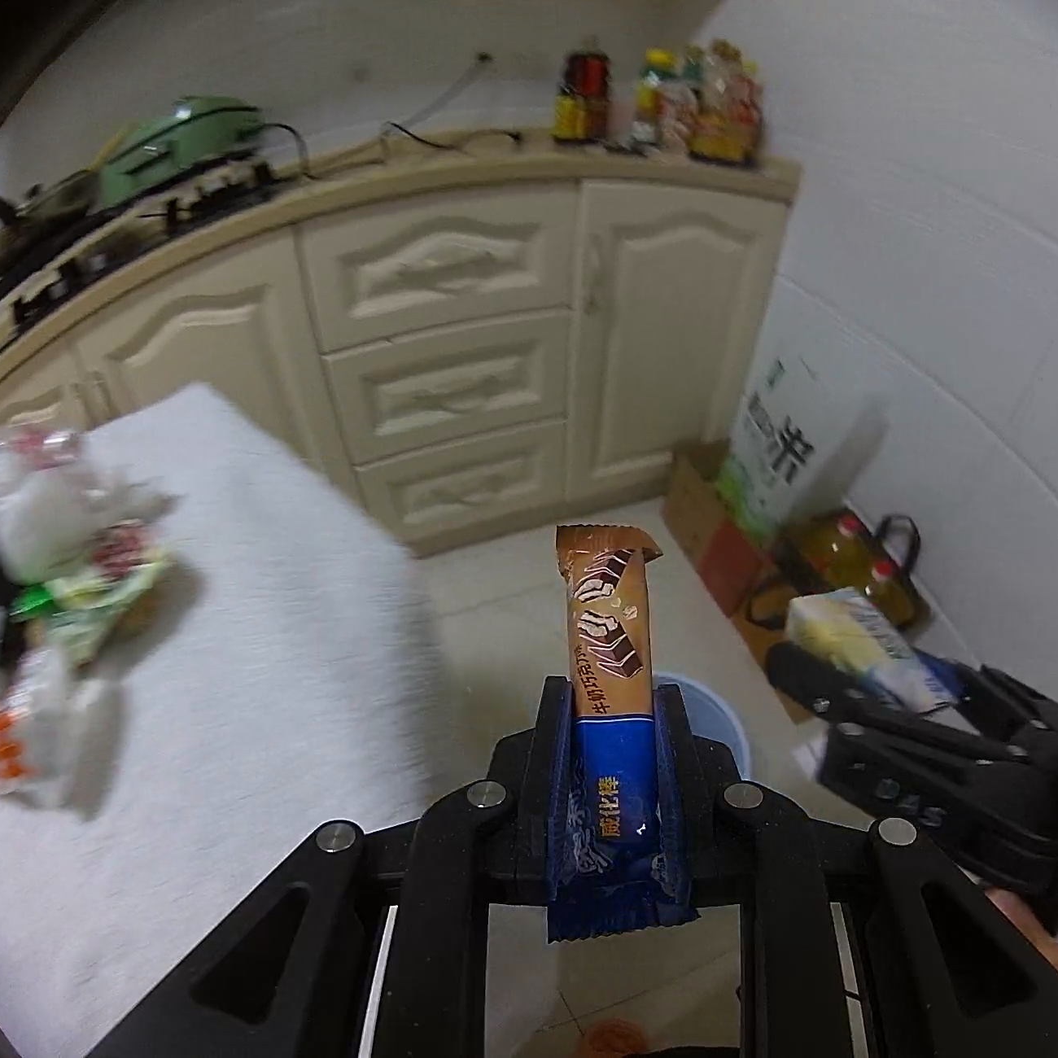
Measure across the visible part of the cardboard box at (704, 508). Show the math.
Real size ≈ 38.2 cm
Edge pixels: (683, 445), (738, 609)
Size in pixels = sqrt((738 - 683)^2 + (609 - 445)^2) = 173 px
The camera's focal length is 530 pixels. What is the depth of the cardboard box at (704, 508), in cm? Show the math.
Depth = focal length * real size / size in pixels = 530 * 38.2 / 173 = 117.0 cm
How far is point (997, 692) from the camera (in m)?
0.143
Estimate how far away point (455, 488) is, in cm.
95.6
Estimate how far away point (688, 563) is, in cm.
116.8
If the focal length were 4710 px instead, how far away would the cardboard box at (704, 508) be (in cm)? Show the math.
Depth = focal length * real size / size in pixels = 4710 * 38.2 / 173 = 1040.0 cm
